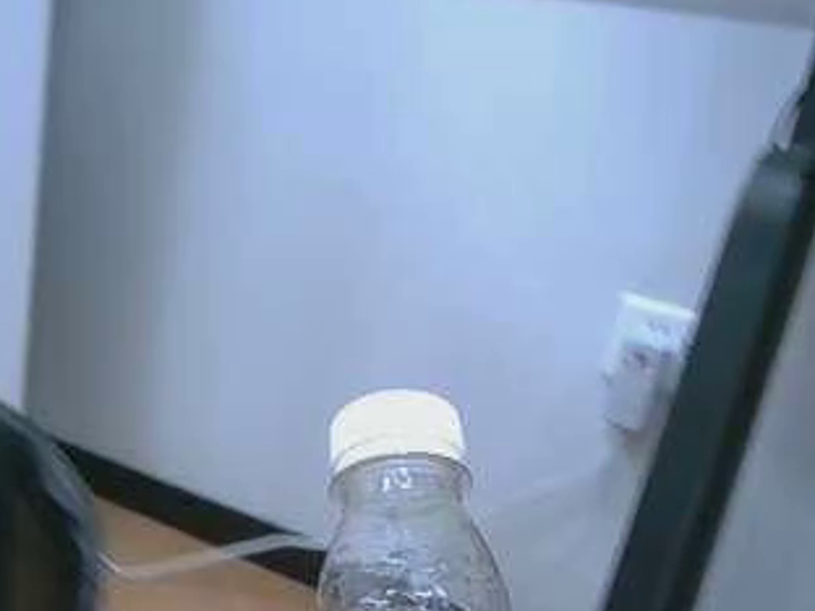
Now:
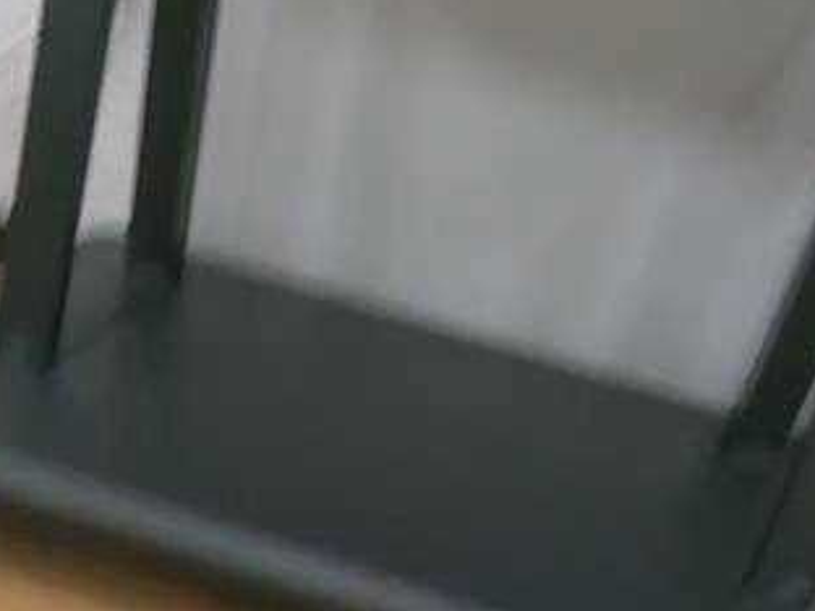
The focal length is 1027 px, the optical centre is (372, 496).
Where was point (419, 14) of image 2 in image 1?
out of view
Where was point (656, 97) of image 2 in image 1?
out of view
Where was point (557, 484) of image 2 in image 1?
out of view
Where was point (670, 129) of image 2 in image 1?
out of view
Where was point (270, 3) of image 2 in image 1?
[770, 478]
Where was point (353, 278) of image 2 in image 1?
out of view
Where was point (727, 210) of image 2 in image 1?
out of view
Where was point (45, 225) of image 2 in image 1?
out of view
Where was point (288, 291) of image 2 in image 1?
out of view
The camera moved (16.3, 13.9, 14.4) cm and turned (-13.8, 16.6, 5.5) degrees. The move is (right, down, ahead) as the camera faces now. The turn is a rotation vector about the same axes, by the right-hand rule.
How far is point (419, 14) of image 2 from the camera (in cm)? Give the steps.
Match in image 1: out of view, so can't triangulate
Estimated depth ≈ 85.3 cm
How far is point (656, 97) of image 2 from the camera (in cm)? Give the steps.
Match in image 1: out of view, so can't triangulate
Estimated depth ≈ 84.7 cm
